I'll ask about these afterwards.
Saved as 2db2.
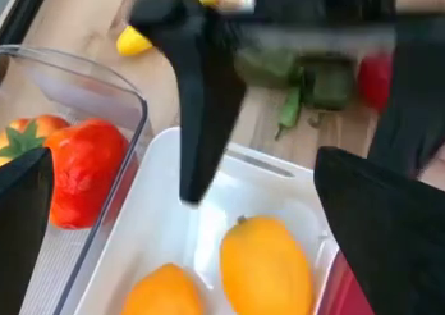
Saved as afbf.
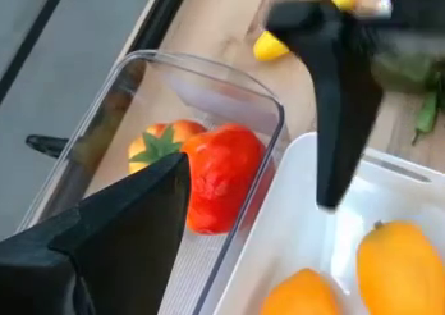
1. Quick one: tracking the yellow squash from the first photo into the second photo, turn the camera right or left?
right
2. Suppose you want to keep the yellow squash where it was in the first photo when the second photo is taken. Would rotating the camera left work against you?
yes
